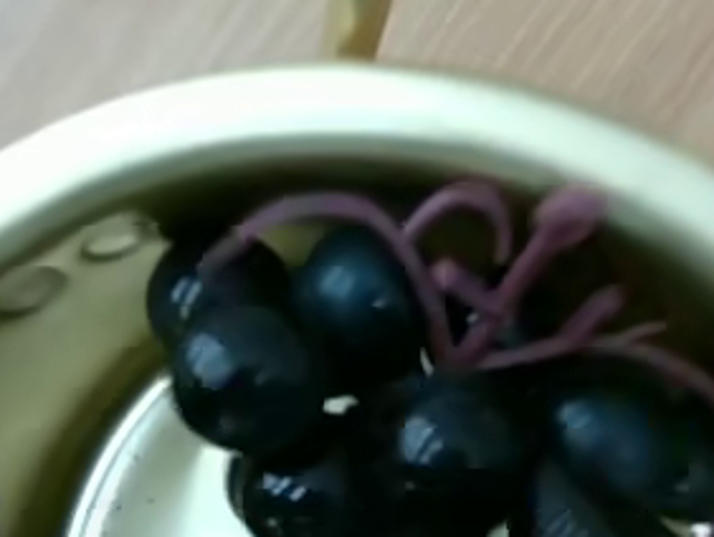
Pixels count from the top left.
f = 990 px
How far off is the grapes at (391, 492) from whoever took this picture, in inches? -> About 4.3 in from the camera.
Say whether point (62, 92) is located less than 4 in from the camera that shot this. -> No.
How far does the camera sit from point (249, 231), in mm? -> Maybe 127 mm.
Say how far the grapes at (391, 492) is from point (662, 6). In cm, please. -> Best guess: 11.6 cm.
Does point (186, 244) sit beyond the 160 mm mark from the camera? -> No.
